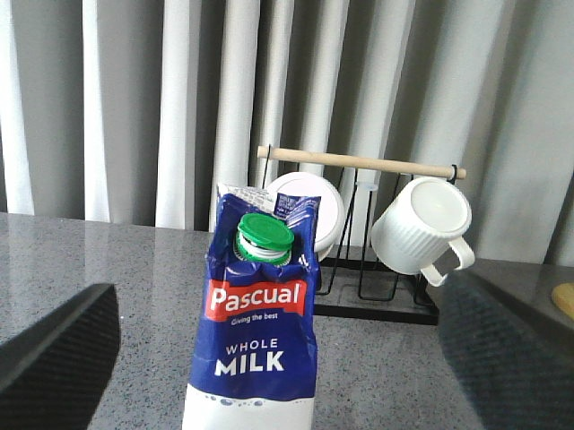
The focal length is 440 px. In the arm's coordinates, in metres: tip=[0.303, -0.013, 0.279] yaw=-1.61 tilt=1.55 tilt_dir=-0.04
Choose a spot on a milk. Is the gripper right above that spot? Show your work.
Milk: at (261, 332)
Where the gripper would land: below the image
Offset right in the image: about 0.000 m
Offset up in the image: about 0.089 m
Image right, in the arm's axes = (cos(yaw), sin(yaw)) = (cos(-1.61), sin(-1.61)) = (-0.039, -0.999)
Image up, in the arm's axes = (-sin(yaw), cos(yaw)) = (0.999, -0.039)
Move = offset right * image right + offset up * image up = 0.000 * (-0.039, -0.999) + 0.089 * (0.999, -0.039) = (0.089, -0.003) m
Goal = tip + move = (0.303, -0.013) + (0.089, -0.003) = (0.392, -0.016) m
Distance to move = sqrt(0.089^2 + (-0.003)^2) = 0.089 m
Lined up (within 0.02 m)? 0.089 >= 0.02, so no
